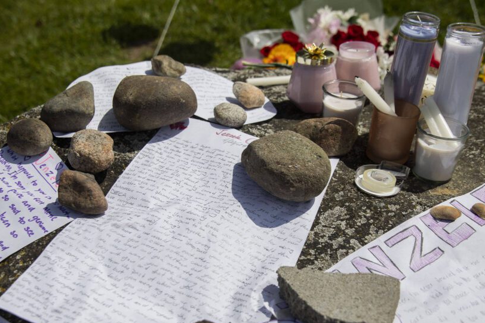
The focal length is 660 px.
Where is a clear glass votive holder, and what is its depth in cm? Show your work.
Location: (438, 151)
Endpoints: (422, 178), (456, 121)
Apparent size = √((456 - 422)² + (178 - 121)²) = 66 px
Actual size ≈ 7.7 cm
Depth = focal length × actual size / apparent size = 660 × 7.7 / 66 = 77.0 cm
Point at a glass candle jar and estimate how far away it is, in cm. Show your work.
Location: (460, 70)
Endpoints: (450, 117), (468, 23)
Apparent size = √((468 - 450)² + (117 - 23)²) = 96 px
Actual size ≈ 11.0 cm
Depth = focal length × actual size / apparent size = 660 × 11.0 / 96 = 75.6 cm
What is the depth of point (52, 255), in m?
0.700
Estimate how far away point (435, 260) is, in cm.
69.1
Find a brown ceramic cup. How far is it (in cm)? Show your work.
Location: (392, 133)
Endpoints: (376, 162), (410, 102)
Apparent size = √((410 - 376)² + (162 - 102)²) = 69 px
Actual size ≈ 8.2 cm
Depth = focal length × actual size / apparent size = 660 × 8.2 / 69 = 78.4 cm
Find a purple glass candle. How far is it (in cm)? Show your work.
Location: (413, 54)
Endpoints: (405, 100), (421, 13)
Apparent size = √((421 - 405)² + (100 - 13)²) = 88 px
Actual size ≈ 10.5 cm
Depth = focal length × actual size / apparent size = 660 × 10.5 / 88 = 78.8 cm
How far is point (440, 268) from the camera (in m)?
0.683
